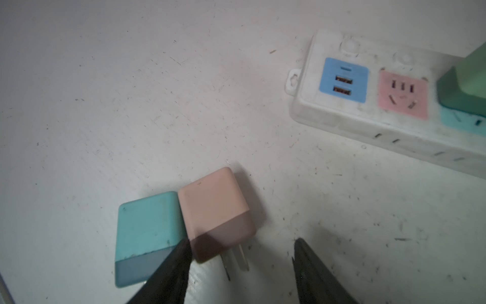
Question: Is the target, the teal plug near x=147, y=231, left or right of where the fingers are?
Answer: Left

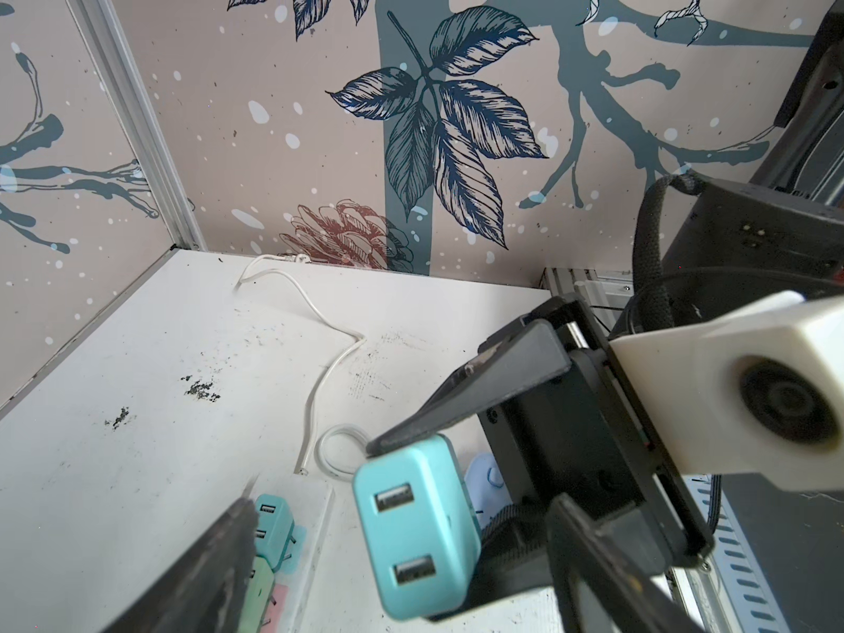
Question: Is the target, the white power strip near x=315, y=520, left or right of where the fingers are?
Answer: Left

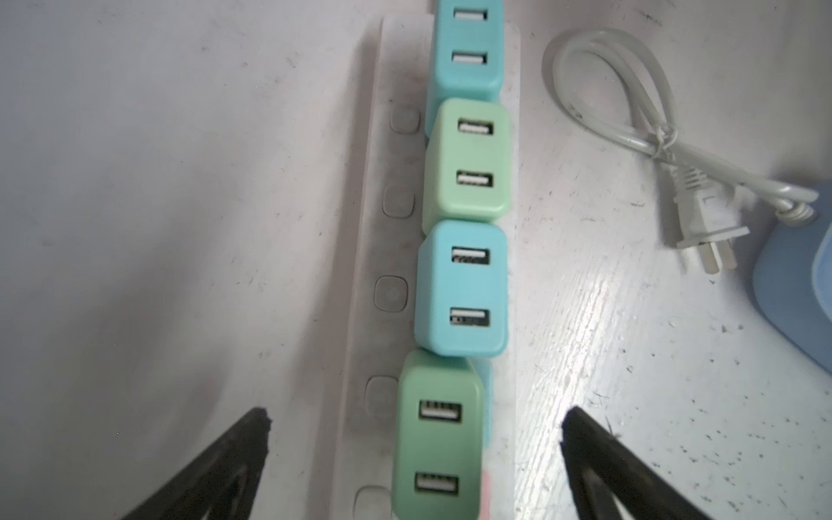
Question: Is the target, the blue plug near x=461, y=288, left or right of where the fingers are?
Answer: Right

